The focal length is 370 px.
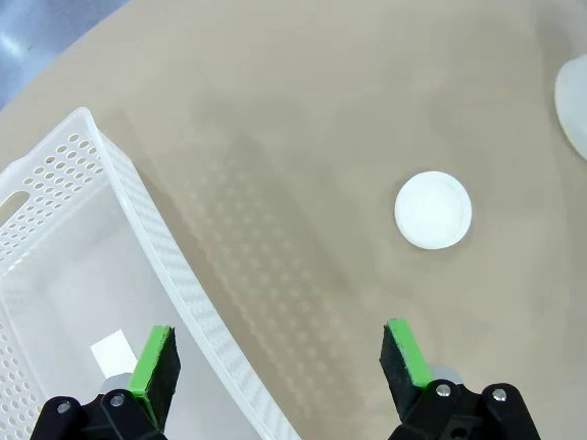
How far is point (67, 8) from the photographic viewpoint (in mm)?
1356

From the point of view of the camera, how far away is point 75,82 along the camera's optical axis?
0.290m

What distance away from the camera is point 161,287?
25.4 centimetres

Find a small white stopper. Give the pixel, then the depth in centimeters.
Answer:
[433, 210], 24.4 centimeters

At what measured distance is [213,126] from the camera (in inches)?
10.69

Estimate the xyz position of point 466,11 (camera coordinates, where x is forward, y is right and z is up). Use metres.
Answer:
(0.277, 0.160, 0.192)

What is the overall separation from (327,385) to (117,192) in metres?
0.184

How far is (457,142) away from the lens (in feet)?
0.847

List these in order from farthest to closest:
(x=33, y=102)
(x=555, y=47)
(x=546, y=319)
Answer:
(x=33, y=102) > (x=555, y=47) > (x=546, y=319)

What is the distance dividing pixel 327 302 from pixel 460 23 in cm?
26.6

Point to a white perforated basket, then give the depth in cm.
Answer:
(63, 274), 26.1 cm

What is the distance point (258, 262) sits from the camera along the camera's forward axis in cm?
25.3

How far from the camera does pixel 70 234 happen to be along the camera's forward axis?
266 millimetres

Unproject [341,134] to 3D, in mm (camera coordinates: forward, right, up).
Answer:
(264, 35, 63)

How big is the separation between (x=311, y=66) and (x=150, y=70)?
138mm

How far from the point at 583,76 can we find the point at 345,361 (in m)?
0.295

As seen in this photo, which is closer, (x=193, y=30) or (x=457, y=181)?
(x=457, y=181)

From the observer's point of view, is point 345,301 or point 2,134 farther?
point 2,134

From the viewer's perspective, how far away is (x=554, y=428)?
215 millimetres
